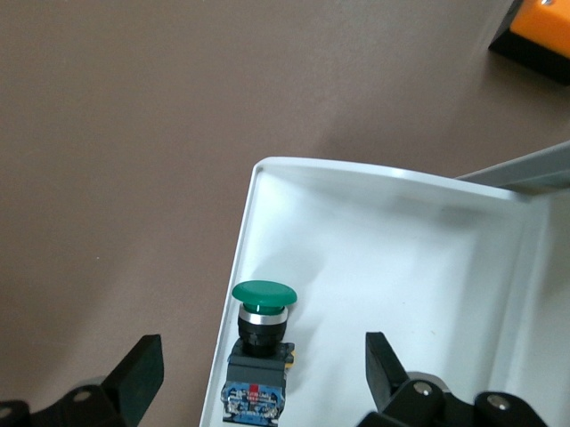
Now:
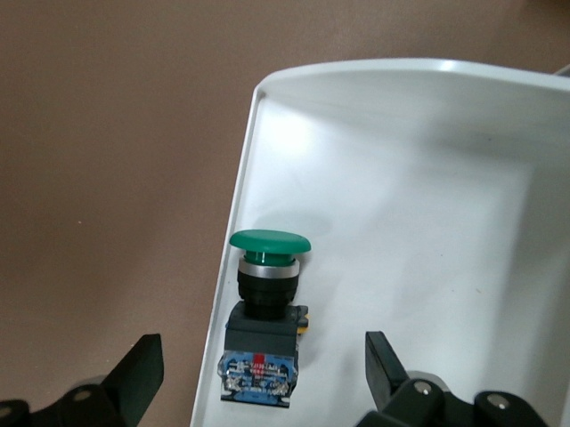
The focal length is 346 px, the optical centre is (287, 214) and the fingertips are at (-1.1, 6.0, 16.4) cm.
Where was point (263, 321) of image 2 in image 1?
[258, 358]
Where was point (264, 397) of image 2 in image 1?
[258, 419]
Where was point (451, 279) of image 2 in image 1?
[411, 323]
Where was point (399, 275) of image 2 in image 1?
[368, 319]
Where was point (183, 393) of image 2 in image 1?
[189, 409]
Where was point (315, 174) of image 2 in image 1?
[302, 236]
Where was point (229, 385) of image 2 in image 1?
[229, 409]
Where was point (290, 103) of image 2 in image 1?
[284, 176]
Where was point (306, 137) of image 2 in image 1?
[295, 206]
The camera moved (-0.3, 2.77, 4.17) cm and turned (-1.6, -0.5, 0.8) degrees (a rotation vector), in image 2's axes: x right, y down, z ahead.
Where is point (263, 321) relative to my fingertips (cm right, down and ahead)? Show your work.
In image 1: (258, 358)
Lens distortion: small
Without the rotation = (258, 358) rotated by (1.6, 0.5, -0.8) degrees = (263, 347)
Shift in y = 347 - 321 = 26 px
Pixels from centre = 347 - 214 = 133 px
Depth = (focal length × move down - pixels from centre × move ahead) / shift = (346 × 2.77 - 133 × 4.17) / 26 = (958.42 - 554.61) / 26 = 403.81 / 26 = 15.5 cm
Right of the camera = (x - centre x) × depth / focal length = (263 - 287) × 15.5 / 346 = -1.1 cm
Down from the camera = (y - centre y) × depth / focal length = (321 - 214) × 15.5 / 346 = 4.8 cm
From the fingertips = (right, down, depth) - fingertips = (-1.1, 4.8, 15.5) - (-1.1, 6.0, 16.4) = (0.0, -1.2, -0.9) cm
Between the fingers? maybe
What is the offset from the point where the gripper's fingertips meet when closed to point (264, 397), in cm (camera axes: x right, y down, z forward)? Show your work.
In image 1: (258, 419)
Lens distortion: small
Without the rotation = (258, 419) rotated by (1.6, 0.5, -0.8) degrees = (264, 406)
Shift in y = 406 - 397 = 9 px, too small to triangulate
Depth by eye ≈ 15.1 cm
Right of the camera = (x - centre x) × depth / focal length = (264 - 287) × 15.1 / 346 = -1.0 cm
Down from the camera = (y - centre y) × depth / focal length = (397 - 214) × 15.1 / 346 = 8.0 cm
From the fingertips = (right, down, depth) - fingertips = (-1.0, 8.0, 15.1) - (-1.1, 6.0, 16.4) = (0.1, 2.0, -1.3) cm
Between the fingers? no
